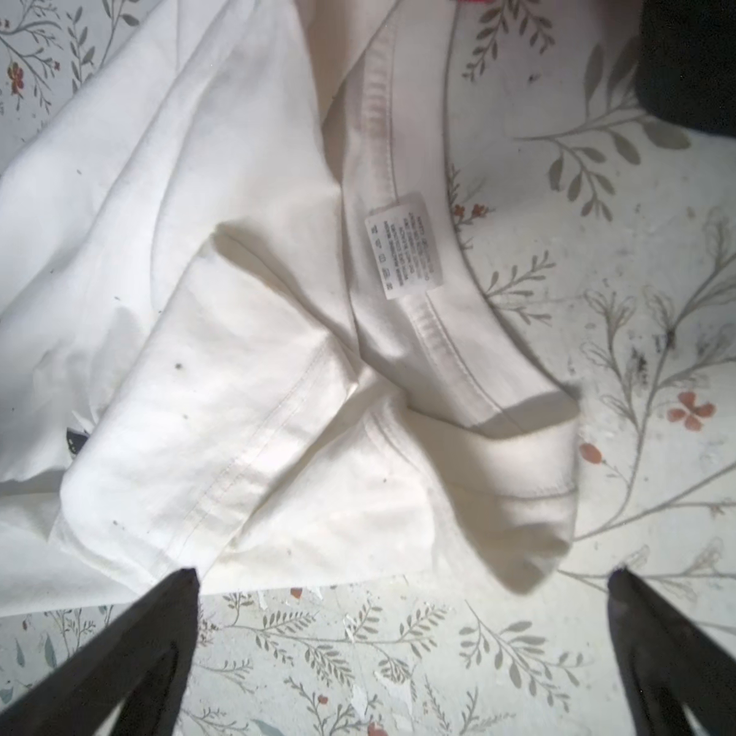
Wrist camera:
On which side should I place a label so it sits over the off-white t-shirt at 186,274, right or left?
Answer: Left
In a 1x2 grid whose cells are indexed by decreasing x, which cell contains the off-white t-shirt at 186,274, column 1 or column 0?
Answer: Column 1
